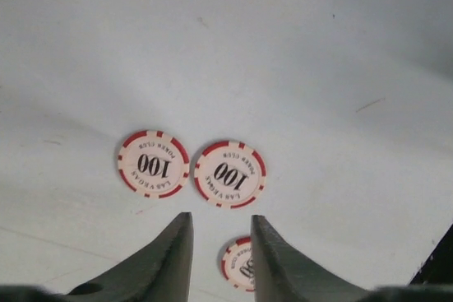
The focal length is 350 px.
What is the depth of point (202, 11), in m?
0.165
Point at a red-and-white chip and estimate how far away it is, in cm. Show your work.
Pixel: (152, 158)
Endpoints: (121, 147), (187, 180)
Span in the image = sqrt((187 - 121)^2 + (180 - 147)^2) = 74 px
Physical span: about 4.1 cm
Distance from the camera = focal length * physical span / span in the image = 350 * 4.1 / 74 = 19.4 cm
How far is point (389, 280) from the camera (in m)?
0.221
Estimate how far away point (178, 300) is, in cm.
9.7
